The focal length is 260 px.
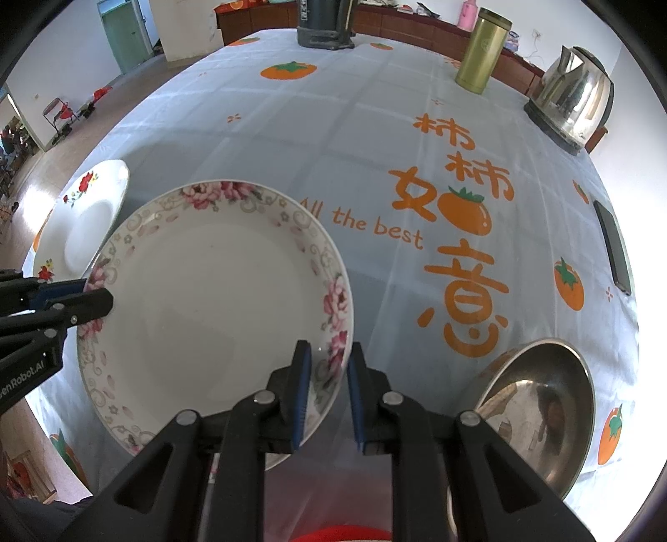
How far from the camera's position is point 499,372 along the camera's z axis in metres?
0.093

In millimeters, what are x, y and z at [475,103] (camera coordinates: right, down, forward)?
(248, -302, 287)

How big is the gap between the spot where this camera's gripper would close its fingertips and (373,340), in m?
0.041

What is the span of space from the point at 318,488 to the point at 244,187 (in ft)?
0.642

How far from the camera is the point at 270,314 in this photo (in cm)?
14.2

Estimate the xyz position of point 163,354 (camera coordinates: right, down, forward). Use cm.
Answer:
(-10.3, 4.4, 13.4)

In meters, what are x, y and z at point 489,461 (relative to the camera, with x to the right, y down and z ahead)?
(0.046, 0.049, 0.047)

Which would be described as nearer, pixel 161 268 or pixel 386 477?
pixel 386 477

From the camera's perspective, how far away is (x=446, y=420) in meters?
0.068

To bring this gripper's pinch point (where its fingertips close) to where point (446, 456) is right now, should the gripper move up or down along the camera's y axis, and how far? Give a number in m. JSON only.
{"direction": "down", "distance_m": 0.018}

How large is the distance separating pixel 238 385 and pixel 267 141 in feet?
0.724

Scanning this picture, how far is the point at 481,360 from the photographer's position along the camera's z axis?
6.00 inches

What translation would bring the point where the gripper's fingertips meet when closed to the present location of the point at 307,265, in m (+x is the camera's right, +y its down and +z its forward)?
(-0.011, -0.047, 0.012)

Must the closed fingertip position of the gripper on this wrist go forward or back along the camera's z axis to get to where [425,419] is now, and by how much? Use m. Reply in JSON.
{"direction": "back", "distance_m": 0.066}

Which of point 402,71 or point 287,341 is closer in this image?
point 287,341

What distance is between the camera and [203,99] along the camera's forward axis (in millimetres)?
268

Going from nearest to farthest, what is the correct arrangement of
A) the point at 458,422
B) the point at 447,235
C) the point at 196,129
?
the point at 458,422
the point at 447,235
the point at 196,129

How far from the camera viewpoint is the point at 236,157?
0.215 metres

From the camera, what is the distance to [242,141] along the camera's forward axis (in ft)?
0.735

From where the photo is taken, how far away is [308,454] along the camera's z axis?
132 millimetres

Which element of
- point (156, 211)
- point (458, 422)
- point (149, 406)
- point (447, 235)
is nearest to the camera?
point (458, 422)

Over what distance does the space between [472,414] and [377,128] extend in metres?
0.271

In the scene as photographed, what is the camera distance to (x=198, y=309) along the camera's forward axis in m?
0.143

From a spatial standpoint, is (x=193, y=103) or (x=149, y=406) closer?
(x=149, y=406)

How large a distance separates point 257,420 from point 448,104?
0.415 meters

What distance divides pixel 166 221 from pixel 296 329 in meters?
0.117

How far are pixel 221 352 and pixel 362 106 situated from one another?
29.7 cm
